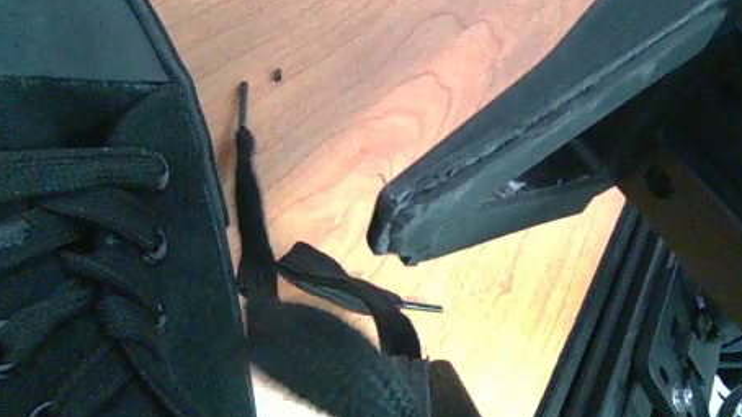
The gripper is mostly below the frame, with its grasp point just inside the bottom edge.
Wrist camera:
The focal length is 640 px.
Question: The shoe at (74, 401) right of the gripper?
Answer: no

